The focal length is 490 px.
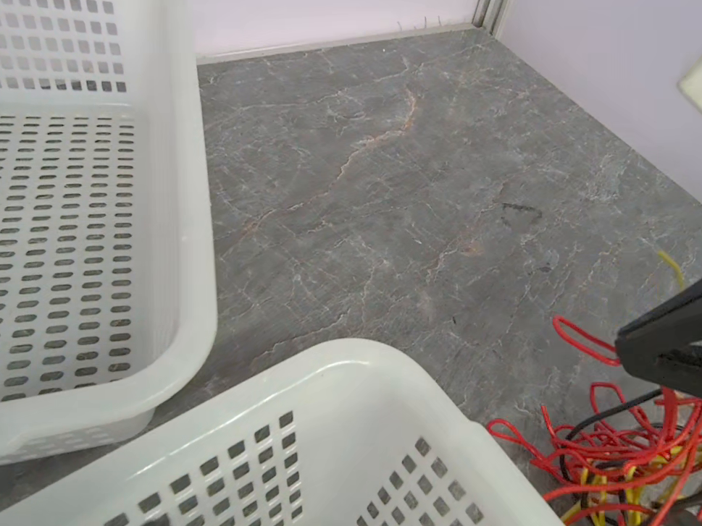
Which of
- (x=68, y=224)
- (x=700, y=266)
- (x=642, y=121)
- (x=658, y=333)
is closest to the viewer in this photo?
(x=658, y=333)

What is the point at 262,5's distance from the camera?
548 mm

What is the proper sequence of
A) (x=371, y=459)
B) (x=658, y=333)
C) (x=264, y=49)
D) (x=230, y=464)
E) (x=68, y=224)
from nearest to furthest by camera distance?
(x=658, y=333)
(x=230, y=464)
(x=371, y=459)
(x=68, y=224)
(x=264, y=49)

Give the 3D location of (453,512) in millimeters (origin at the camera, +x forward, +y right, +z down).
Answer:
(190, 42, 94)

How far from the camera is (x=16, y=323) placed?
30.4 centimetres

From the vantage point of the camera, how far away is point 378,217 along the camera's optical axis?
1.348 ft

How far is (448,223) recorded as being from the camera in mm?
421

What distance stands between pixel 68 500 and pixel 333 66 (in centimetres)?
48.0

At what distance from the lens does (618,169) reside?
52.3 centimetres

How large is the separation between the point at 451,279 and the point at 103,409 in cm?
26.3

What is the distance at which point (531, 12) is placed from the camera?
68.4cm

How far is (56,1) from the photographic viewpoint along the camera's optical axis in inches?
15.25

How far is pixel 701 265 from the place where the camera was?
441mm

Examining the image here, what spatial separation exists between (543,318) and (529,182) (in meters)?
0.163

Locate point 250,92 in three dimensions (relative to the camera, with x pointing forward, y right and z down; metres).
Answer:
(0.491, -0.093, -0.153)

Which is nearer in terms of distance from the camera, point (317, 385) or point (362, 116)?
point (317, 385)

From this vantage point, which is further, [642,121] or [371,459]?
[642,121]

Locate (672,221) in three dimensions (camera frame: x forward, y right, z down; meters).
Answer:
(0.479, 0.342, -0.042)

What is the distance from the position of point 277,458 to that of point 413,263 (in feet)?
0.686

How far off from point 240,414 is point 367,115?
37.7 cm

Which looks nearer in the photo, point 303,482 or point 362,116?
point 303,482

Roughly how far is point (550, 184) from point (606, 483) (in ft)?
0.992

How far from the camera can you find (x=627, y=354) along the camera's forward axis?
18.4cm
